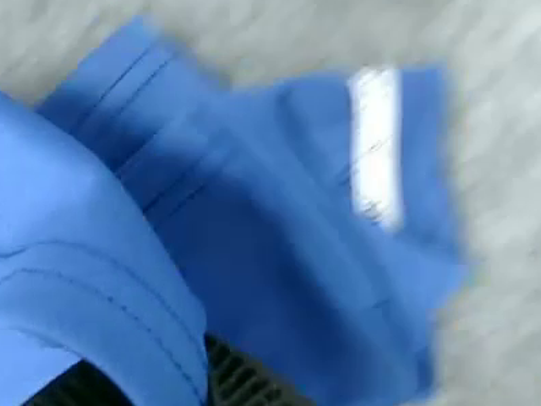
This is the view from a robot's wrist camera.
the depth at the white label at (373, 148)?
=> Roughly 17.4 cm
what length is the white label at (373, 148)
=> Roughly 4.7 cm
